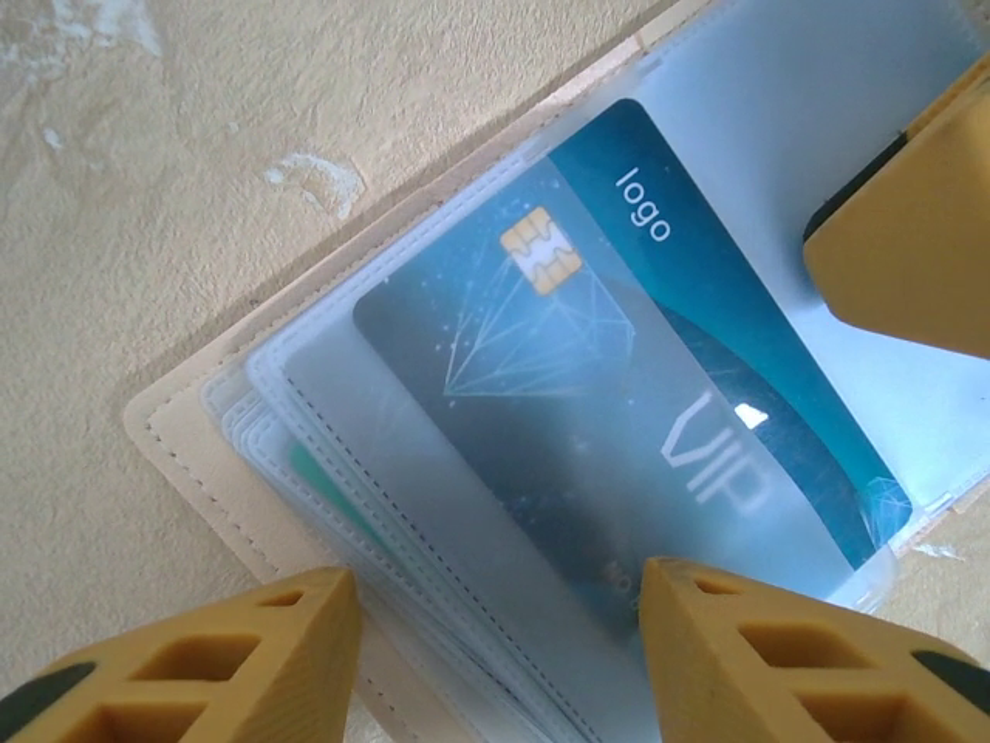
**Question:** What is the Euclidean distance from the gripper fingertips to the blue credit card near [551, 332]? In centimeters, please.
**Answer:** 4.1

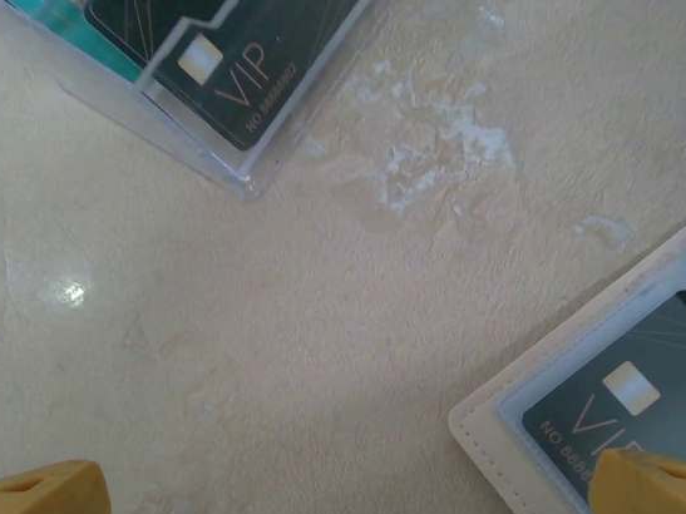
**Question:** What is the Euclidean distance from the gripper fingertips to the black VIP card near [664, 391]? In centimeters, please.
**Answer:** 8.4

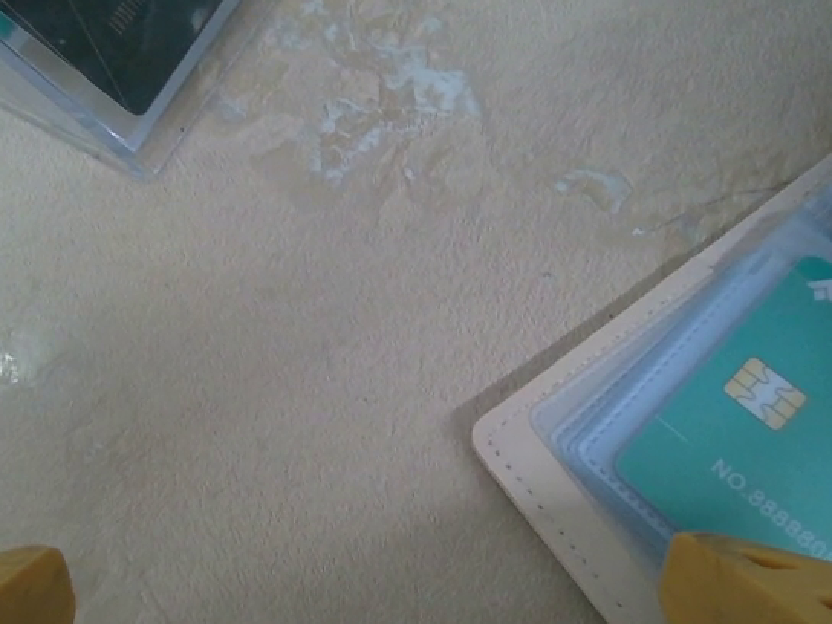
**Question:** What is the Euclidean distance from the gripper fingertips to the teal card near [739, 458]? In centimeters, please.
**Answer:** 6.8

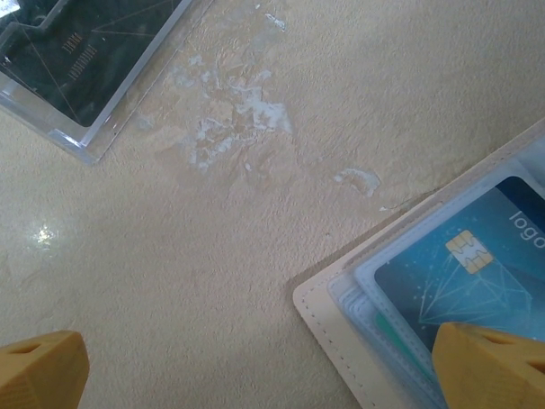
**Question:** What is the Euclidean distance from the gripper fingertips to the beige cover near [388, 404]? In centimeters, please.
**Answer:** 4.6

